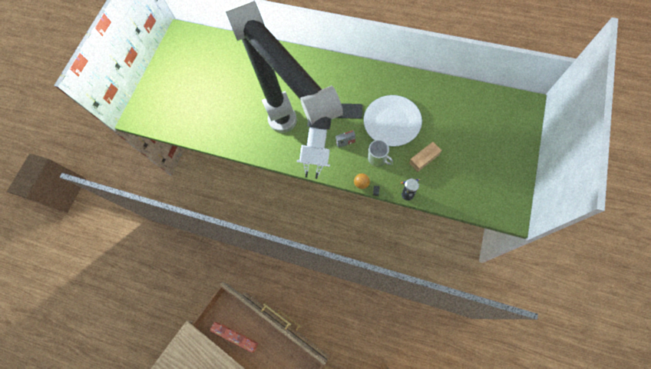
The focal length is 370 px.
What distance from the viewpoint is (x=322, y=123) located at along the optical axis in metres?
1.19

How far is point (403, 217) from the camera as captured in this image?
2.21m

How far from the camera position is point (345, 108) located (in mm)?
1759

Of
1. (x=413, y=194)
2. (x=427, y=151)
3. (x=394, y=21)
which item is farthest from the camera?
(x=394, y=21)

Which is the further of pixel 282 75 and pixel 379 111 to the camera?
pixel 379 111

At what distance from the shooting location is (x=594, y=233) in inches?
82.64

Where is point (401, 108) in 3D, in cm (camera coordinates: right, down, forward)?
(35.7, -35.3, 173.9)

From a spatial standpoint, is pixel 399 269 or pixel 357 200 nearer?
pixel 399 269

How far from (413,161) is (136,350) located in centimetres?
181.4

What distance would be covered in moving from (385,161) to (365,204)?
2.160ft

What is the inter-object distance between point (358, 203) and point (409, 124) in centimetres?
69.6

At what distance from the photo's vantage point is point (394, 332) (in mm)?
2001

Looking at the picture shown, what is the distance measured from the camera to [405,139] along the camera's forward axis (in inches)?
65.86

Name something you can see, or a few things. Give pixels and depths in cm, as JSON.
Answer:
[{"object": "block", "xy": [424, 157], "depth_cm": 160.4}, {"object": "mug", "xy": [378, 151], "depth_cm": 167.8}, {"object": "box", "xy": [345, 138], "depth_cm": 163.9}, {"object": "plate", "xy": [392, 120], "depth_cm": 172.5}]

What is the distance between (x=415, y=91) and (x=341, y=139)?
457 millimetres

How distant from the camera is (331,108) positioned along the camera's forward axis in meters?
1.18

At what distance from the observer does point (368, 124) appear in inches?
67.32

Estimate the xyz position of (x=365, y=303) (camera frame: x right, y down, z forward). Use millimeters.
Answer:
(219, 657, 2062)
